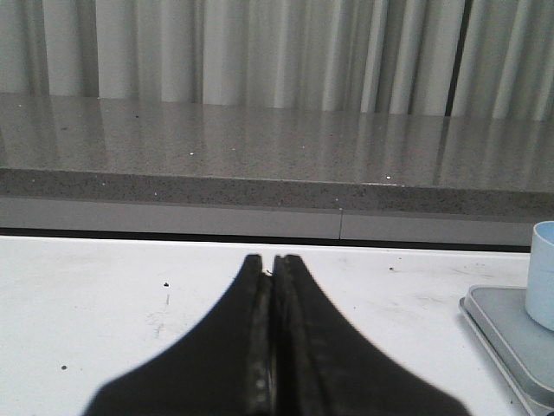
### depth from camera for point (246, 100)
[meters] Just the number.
1.19

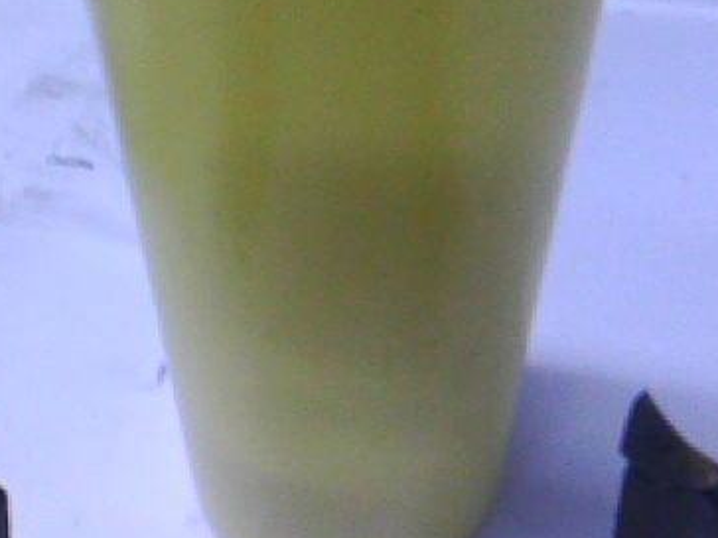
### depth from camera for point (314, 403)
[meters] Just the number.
0.14

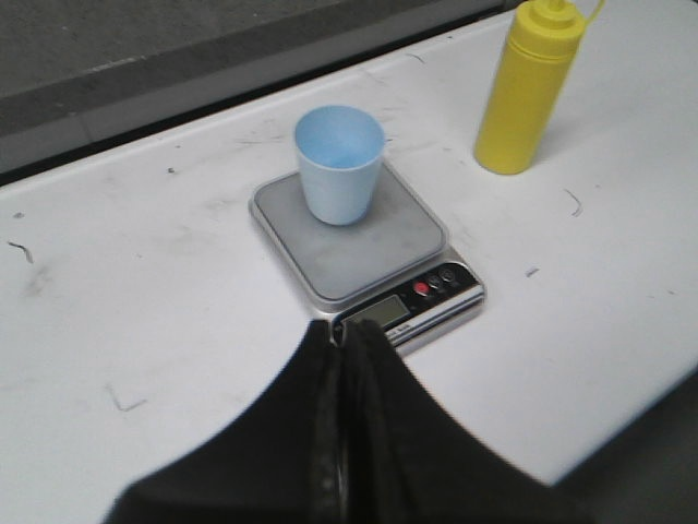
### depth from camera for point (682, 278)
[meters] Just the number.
0.51

